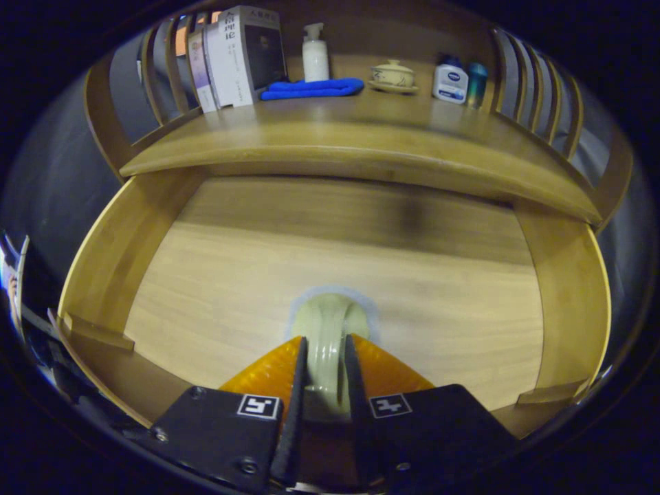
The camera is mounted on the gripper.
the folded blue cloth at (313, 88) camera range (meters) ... 0.23
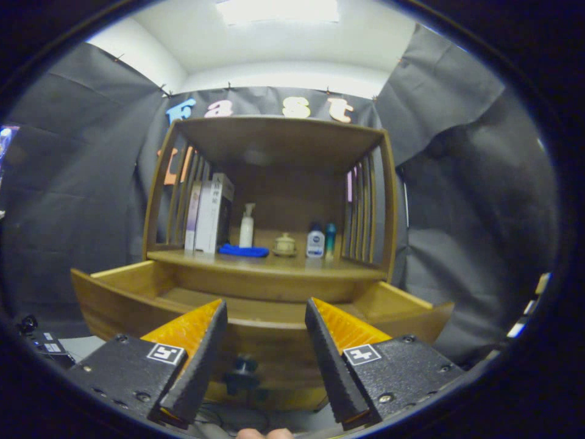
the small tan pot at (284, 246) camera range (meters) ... 0.62
